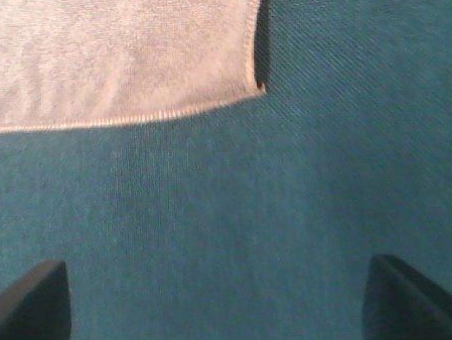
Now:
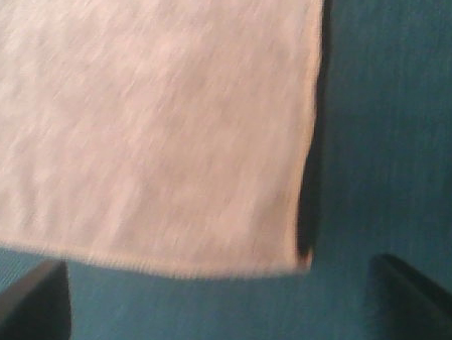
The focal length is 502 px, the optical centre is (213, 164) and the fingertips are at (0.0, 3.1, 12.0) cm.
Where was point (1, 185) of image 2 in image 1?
[10, 80]
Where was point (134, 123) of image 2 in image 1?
[124, 13]
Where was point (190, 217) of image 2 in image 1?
[173, 74]
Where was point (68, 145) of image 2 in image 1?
[70, 39]
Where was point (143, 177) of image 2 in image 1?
[134, 51]
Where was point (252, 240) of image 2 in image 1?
[221, 78]
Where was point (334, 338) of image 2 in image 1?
[284, 146]
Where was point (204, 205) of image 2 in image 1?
[184, 62]
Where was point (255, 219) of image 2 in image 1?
[223, 62]
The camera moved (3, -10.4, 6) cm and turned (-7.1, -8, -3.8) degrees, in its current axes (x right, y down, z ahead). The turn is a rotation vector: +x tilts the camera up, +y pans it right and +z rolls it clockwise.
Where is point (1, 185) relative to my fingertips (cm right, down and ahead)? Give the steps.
Same point in image 1: (10, 80)
Lens distortion: small
Without the rotation = (10, 80) rotated by (7.1, 8, 3.8) degrees = (91, 9)
Parallax in y = 9 - 185 = -176 px
Pixels from centre = 9 - 164 = -155 px
Depth = (focal length * move down - pixels from centre * move ahead) / parallax = (502 * (-10.4) - (-155) * 6) / (-176) = (-5220.8 - (-930)) / (-176) = -4290.8 / (-176) = 24.4 cm
Right of the camera = (x - centre x) * depth / focal length = (1 - 213) * 24.4 / 502 = -10.3 cm
Down from the camera = (y - centre y) * depth / focal length = (185 - 164) * 24.4 / 502 = 1.0 cm
From the fingertips = (right, down, depth) - fingertips = (-10.3, 1.0, 24.4) - (0.0, 3.1, 12.0) = (-10.3, -2.1, 12.4) cm
Between the fingers? no
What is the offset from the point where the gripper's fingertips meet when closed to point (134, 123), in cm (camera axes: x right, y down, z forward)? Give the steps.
Same point in image 1: (124, 13)
Lens distortion: small
Without the rotation = (124, 13) rotated by (7.1, 8, 3.8) degrees = (205, -59)
Parallax in y = -59 - 123 = -182 px
Pixels from centre = -59 - 164 = -223 px
Depth = (focal length * move down - pixels from centre * move ahead) / parallax = (502 * (-10.4) - (-223) * 6) / (-182) = (-5220.8 - (-1338)) / (-182) = -3882.8 / (-182) = 21.3 cm
Right of the camera = (x - centre x) * depth / focal length = (134 - 213) * 21.3 / 502 = -3.4 cm
Down from the camera = (y - centre y) * depth / focal length = (123 - 164) * 21.3 / 502 = -1.7 cm
From the fingertips = (right, down, depth) - fingertips = (-3.4, -1.7, 21.3) - (0.0, 3.1, 12.0) = (-3.4, -4.8, 9.3) cm
Between the fingers? no
